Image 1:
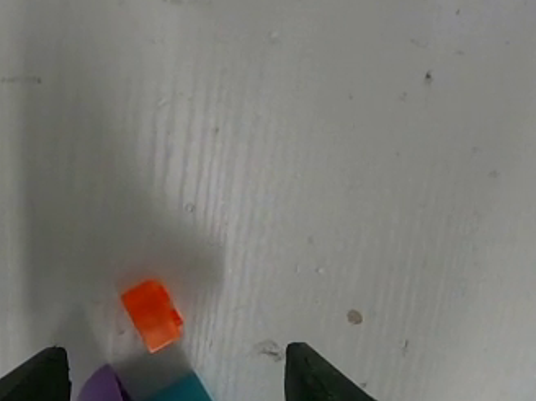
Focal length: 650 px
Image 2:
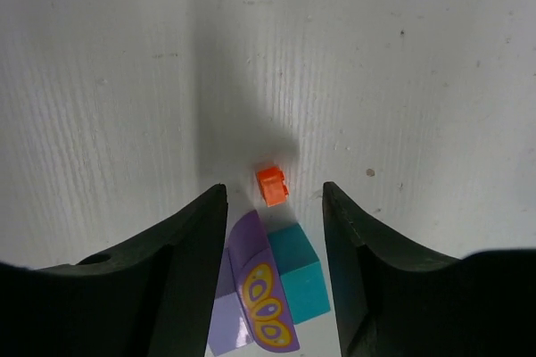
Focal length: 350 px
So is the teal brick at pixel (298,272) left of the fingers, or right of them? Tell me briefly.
Going by the photo, right.

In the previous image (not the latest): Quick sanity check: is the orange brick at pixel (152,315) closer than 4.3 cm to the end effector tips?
yep

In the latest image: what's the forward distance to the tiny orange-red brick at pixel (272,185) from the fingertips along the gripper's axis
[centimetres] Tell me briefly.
Roughly 1.0 cm ahead of the tips.

